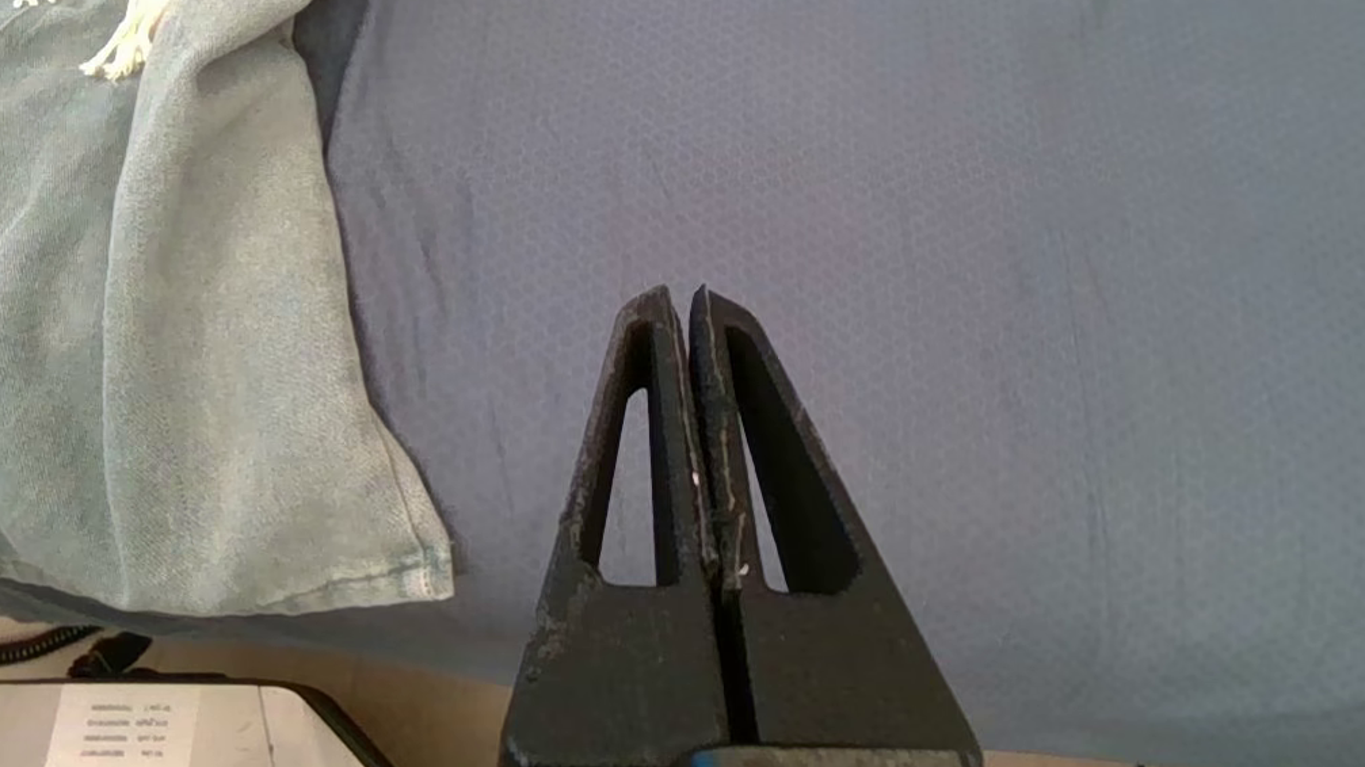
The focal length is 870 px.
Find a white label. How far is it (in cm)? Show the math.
Position in the image: (119, 751)
Endpoints: (48, 748), (191, 748)
Size in pixels = 191 - 48 = 143 px
Real size: about 12.1 cm
Depth = focal length * real size / size in pixels = 870 * 12.1 / 143 = 73.6 cm
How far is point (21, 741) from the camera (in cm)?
71.3
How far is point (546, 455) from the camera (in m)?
0.34
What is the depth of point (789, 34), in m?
0.40
